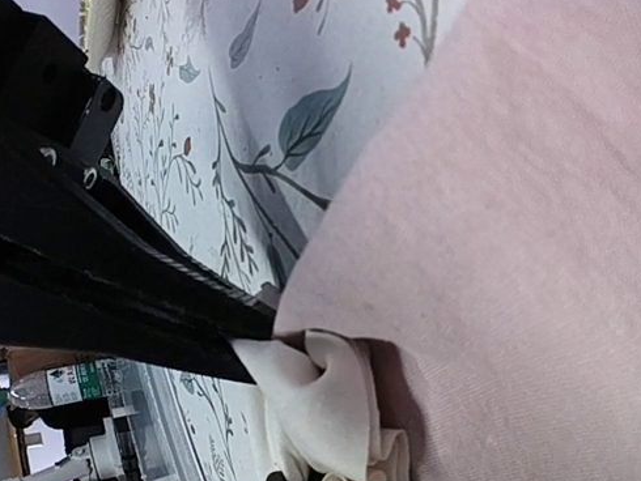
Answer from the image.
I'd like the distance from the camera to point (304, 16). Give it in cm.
Approximately 9.2 cm.
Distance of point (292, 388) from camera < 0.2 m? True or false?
true
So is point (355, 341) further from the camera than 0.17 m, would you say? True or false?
false
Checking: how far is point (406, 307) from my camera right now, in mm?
It's about 67 mm away.
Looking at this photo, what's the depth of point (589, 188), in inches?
Looks like 1.7 in.
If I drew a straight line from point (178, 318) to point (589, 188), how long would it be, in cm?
approx 7.4 cm
